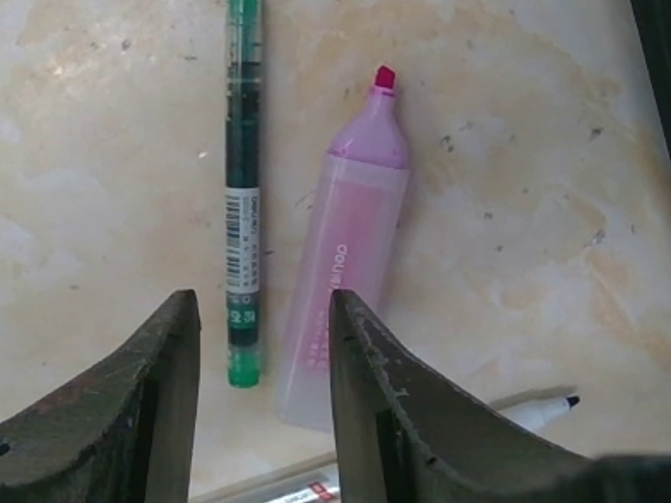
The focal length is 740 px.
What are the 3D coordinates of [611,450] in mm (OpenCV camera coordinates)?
(83, 60, 234)

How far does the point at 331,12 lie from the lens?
0.198 m

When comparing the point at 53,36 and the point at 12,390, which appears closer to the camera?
the point at 53,36

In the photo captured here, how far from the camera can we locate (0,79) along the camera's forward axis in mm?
199

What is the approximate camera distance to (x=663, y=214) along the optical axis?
0.708ft

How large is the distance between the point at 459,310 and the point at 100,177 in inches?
4.37

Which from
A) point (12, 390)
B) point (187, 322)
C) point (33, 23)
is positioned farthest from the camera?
point (12, 390)

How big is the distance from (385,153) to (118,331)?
9.5 centimetres

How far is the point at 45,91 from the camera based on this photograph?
20.1 cm

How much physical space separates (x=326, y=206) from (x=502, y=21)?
0.227 feet

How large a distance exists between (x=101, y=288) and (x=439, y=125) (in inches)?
4.27

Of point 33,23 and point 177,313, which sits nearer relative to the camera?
point 177,313

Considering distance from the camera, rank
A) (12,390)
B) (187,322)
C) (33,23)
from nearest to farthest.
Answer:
(187,322)
(33,23)
(12,390)

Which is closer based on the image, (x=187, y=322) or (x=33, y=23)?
(x=187, y=322)

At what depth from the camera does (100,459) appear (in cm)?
6.9

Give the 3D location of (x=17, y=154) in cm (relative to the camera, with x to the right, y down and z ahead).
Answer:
(-9.1, -2.8, 20.5)

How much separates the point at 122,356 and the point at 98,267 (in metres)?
0.116

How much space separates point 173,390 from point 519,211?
0.137 m

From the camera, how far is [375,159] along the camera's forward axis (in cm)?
19.6

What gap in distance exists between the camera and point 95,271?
0.214 m

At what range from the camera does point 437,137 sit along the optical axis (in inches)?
8.18

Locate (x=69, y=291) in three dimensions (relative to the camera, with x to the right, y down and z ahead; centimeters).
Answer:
(-7.9, 1.2, 21.6)

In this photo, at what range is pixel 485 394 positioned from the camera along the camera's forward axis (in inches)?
8.98
